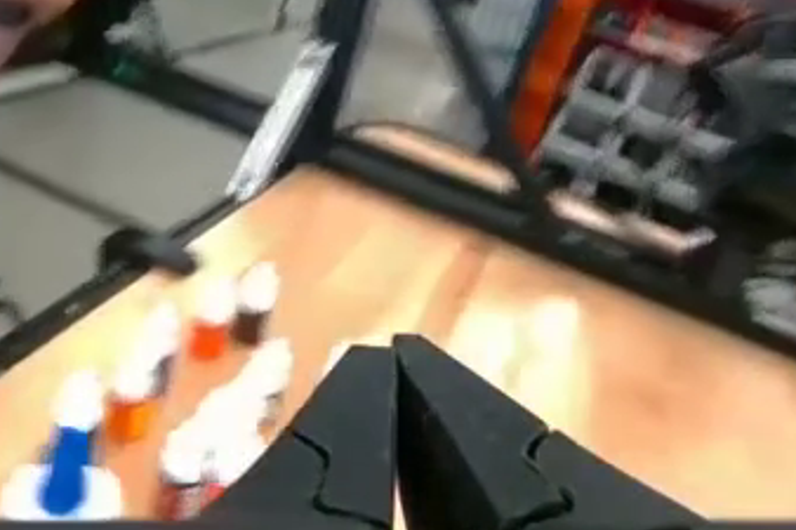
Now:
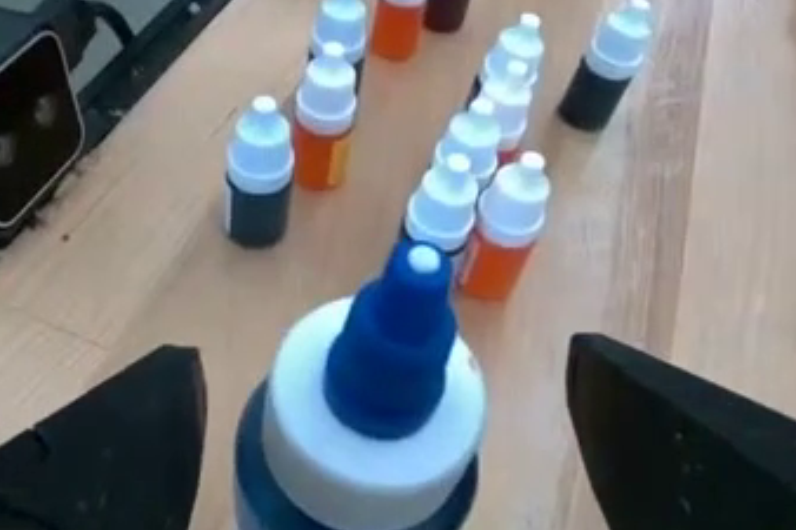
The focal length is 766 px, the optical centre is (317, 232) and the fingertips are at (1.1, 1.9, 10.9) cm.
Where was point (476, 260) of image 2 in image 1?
[209, 494]
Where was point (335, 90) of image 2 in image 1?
[144, 373]
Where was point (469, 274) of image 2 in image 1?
[205, 505]
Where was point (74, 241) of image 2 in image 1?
out of view
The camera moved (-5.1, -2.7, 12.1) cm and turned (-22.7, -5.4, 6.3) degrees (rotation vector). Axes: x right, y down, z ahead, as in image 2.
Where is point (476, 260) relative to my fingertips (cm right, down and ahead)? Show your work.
Match in image 1: (209, 494)
Lens distortion: small
With the camera's turn undone = (209, 494) rotated by (22.7, 5.4, -6.3) degrees = (298, 186)
Disparity in x = 298 - 476 = -178 px
Pixels from centre = 298 - 317 = -19 px
Depth = (focal length * move right - pixels from centre * move ahead) / disparity = (766 * (-5.1) - (-19) * 12.1) / (-178) = (-3906.6 - (-229.9)) / (-178) = -3676.7 / (-178) = 20.7 cm
Right of the camera = (x - centre x) * depth / focal length = (476 - 317) * 20.7 / 766 = 4.3 cm
Down from the camera = (y - centre y) * depth / focal length = (260 - 232) * 20.7 / 766 = 0.8 cm
Offset = (right, down, depth) - fingertips = (4.3, 0.8, 20.7) - (1.1, 1.9, 10.9) = (3.2, -1.1, 9.8) cm
If I closed now, would that point be between the fingertips? no
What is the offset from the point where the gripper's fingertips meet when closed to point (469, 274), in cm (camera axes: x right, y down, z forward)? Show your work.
Match in image 1: (205, 505)
Lens distortion: small
With the camera's turn undone = (205, 505) rotated by (22.7, 5.4, -6.3) degrees = (295, 196)
Disparity in x = 295 - 469 = -174 px
Pixels from centre = 295 - 317 = -22 px
Depth = (focal length * move right - pixels from centre * move ahead) / disparity = (766 * (-5.1) - (-22) * 12.1) / (-174) = (-3906.6 - (-266.2)) / (-174) = -3640.4 / (-174) = 20.9 cm
Right of the camera = (x - centre x) * depth / focal length = (469 - 317) * 20.9 / 766 = 4.1 cm
Down from the camera = (y - centre y) * depth / focal length = (274 - 232) * 20.9 / 766 = 1.1 cm
Offset = (right, down, depth) - fingertips = (4.1, 1.1, 20.9) - (1.1, 1.9, 10.9) = (3.0, -0.8, 10.0) cm
If I closed now, would that point be between the fingertips? no
